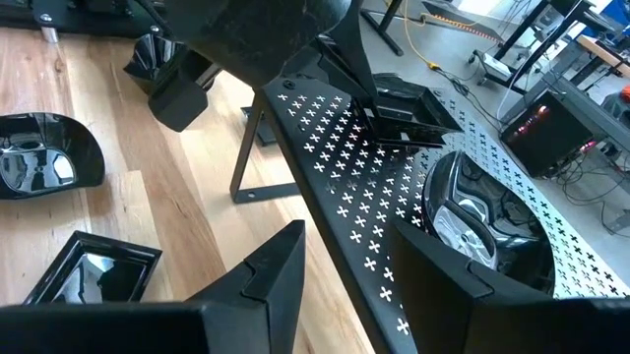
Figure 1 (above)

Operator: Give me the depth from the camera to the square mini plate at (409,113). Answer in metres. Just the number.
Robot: 0.243
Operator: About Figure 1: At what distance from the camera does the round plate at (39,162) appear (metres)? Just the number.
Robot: 0.244
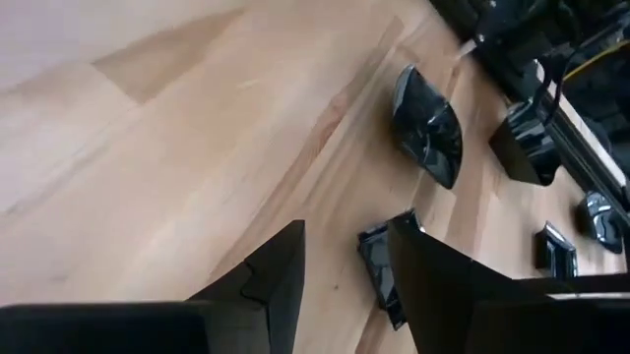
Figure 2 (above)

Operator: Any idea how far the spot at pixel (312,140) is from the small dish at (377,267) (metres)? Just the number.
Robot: 0.096
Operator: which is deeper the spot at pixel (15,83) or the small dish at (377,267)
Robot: small dish at (377,267)
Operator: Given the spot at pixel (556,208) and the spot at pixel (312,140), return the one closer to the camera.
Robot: spot at pixel (312,140)
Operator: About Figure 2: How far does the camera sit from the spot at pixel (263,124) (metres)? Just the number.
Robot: 0.205
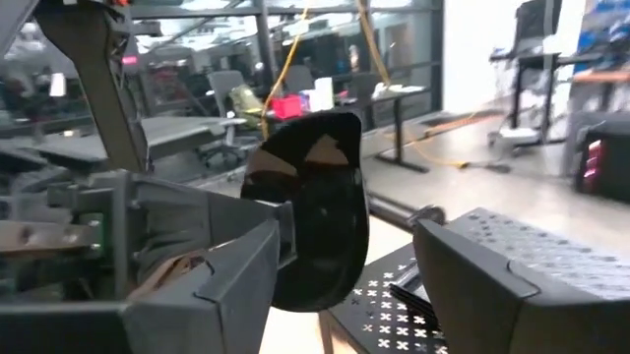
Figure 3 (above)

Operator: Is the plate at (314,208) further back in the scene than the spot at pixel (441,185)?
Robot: no
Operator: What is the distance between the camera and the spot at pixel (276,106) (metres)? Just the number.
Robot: 2.399
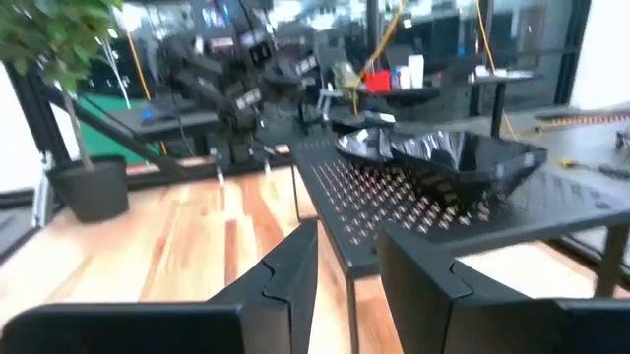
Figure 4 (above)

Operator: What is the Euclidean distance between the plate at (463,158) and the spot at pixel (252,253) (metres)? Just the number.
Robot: 0.298
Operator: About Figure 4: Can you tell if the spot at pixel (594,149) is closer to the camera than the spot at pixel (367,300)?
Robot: no
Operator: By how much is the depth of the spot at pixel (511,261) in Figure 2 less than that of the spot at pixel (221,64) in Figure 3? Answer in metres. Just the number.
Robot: 3.104
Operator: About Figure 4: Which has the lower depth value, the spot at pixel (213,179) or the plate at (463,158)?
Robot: plate at (463,158)
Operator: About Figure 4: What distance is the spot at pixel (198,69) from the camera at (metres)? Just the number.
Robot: 0.731
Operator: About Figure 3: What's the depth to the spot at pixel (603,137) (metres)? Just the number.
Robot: 2.180
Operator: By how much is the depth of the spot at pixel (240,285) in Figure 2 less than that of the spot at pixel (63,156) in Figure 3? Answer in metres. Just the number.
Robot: 0.822
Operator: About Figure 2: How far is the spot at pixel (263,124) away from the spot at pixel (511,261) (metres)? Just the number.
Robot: 0.275
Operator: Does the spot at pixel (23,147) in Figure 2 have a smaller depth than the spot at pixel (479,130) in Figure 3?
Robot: yes
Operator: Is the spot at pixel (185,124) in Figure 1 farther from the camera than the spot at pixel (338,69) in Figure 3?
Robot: no
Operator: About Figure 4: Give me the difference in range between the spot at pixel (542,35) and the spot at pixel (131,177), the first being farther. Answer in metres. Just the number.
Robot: 3.429
